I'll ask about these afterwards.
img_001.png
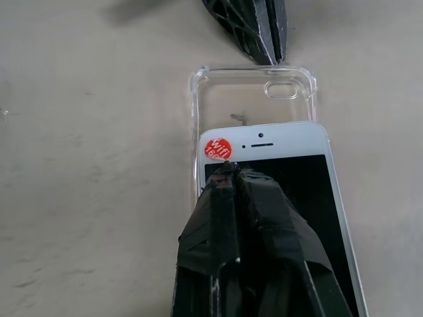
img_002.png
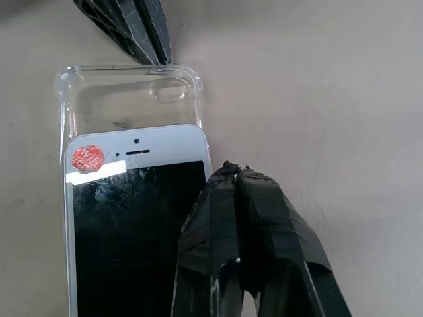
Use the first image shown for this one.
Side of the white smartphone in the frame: right.
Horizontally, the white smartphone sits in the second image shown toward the left.
